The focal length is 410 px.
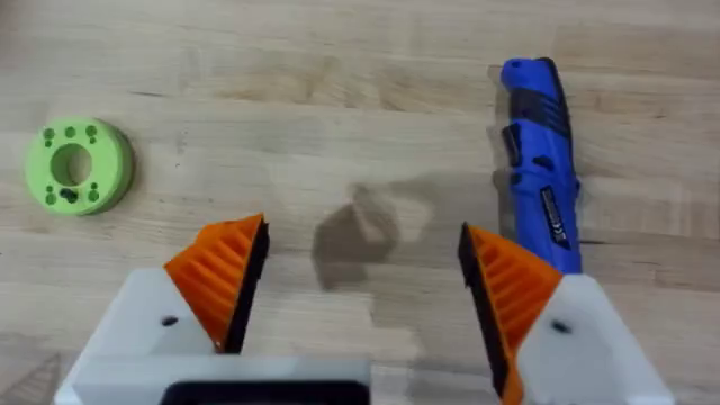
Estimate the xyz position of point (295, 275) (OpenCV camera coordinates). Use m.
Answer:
(-0.062, 0.070, 0.370)

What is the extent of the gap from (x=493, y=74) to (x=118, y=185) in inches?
13.61

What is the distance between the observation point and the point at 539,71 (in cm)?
33.2

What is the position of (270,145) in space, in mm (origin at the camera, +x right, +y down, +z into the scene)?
(-86, -47, 374)

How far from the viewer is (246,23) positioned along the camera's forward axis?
1.242 feet

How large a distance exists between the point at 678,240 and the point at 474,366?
0.210 metres

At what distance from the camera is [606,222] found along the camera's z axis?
0.362 m

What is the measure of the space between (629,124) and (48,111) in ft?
1.732

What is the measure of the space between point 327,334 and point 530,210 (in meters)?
0.203

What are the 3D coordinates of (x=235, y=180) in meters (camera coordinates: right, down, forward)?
(-0.117, -0.015, 0.374)

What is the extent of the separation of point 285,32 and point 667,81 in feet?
1.130

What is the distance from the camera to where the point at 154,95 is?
1.244 feet

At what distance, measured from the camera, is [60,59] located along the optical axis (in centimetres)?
38.4

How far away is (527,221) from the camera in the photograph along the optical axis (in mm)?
331

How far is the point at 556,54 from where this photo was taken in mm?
368

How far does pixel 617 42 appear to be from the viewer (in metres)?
0.366

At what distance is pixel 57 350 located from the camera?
14.75 inches

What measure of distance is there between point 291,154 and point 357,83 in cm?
8.7
